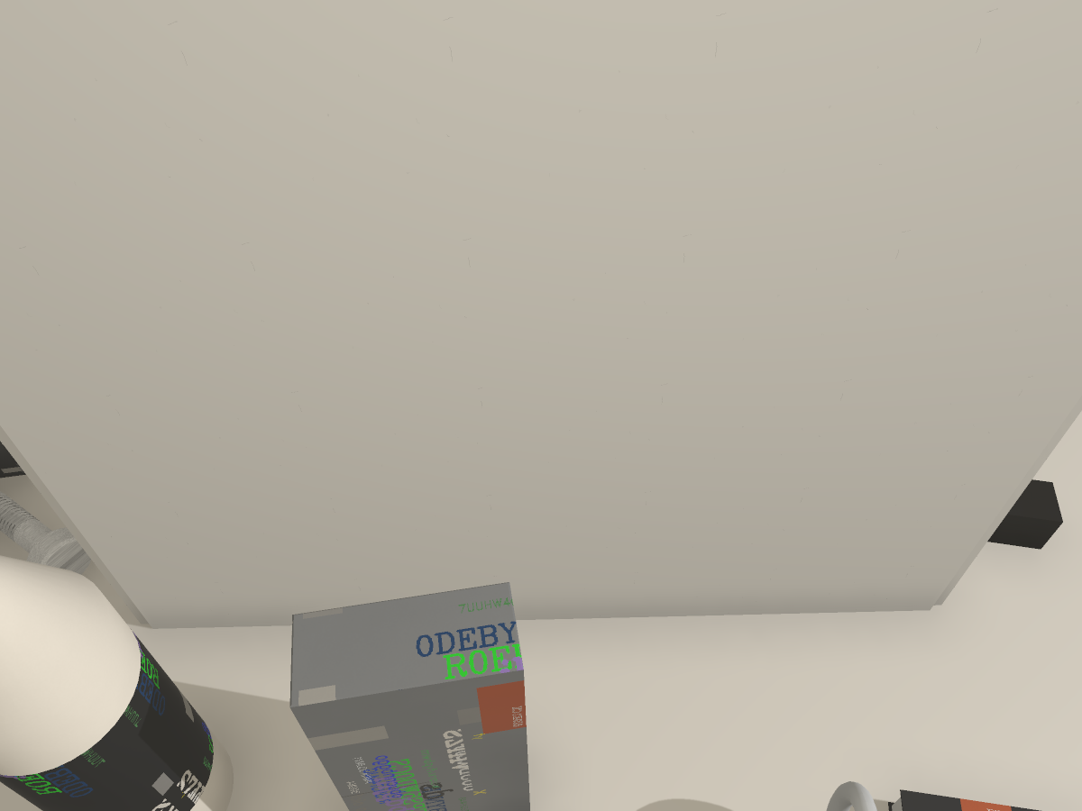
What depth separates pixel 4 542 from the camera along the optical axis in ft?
1.959

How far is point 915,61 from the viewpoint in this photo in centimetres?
27.5

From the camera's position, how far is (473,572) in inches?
20.07

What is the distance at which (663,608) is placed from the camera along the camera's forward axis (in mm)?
549

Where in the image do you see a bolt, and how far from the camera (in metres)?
(41, 539), 0.554 metres

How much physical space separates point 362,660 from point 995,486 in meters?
0.339

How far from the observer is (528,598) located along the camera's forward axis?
21.07 inches

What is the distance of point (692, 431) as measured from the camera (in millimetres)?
414

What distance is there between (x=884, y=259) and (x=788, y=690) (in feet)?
0.984

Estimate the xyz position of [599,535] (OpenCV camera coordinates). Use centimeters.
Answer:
(3.3, 7.4, 48.2)

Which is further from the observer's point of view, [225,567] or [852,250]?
[225,567]

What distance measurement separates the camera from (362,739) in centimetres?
36.2

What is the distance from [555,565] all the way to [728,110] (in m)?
0.298

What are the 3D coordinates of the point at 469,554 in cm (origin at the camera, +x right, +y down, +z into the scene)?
(-4.2, 8.6, 49.4)

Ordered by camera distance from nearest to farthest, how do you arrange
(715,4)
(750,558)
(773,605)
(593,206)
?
(715,4)
(593,206)
(750,558)
(773,605)

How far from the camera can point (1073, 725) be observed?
50.9 cm

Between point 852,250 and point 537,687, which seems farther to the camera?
point 537,687

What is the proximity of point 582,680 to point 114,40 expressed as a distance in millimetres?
419
